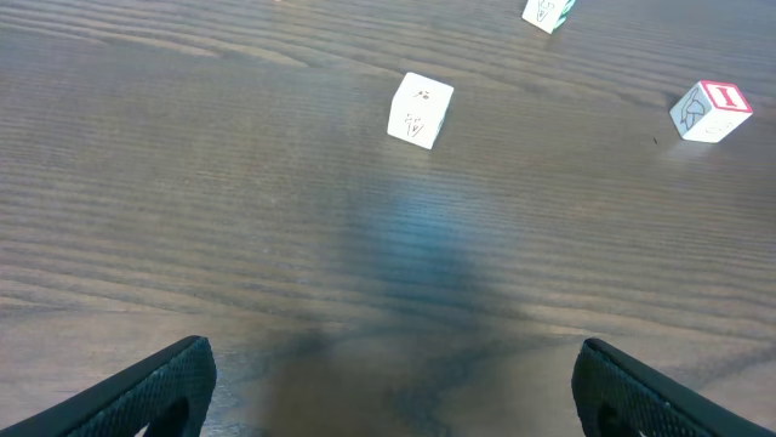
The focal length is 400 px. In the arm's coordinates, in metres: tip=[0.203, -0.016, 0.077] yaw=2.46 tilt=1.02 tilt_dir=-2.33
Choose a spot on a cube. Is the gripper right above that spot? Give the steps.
Cube: pixel (712, 108)
Where the gripper would land: (361, 406)
Offset right in the picture ≈ 0.228 m
Offset up in the picture ≈ 0.187 m
Picture right, in the arm's axes = (cos(yaw), sin(yaw)) = (cos(2.46), sin(2.46)) = (-0.777, 0.630)
Picture up, in the arm's axes = (-sin(yaw), cos(yaw)) = (-0.630, -0.777)
Move = offset right × picture right + offset up × picture up = 0.228 × (-0.777, 0.630) + 0.187 × (-0.630, -0.777) = (-0.295, -0.002) m
Goal = tip + move = (0.203, -0.016) + (-0.295, -0.002) = (-0.092, -0.018) m
Length of the move = √((-0.295)² + (-0.002)²) = 0.295 m
Lined up (within 0.02 m)? 0.295 ≥ 0.02, so no
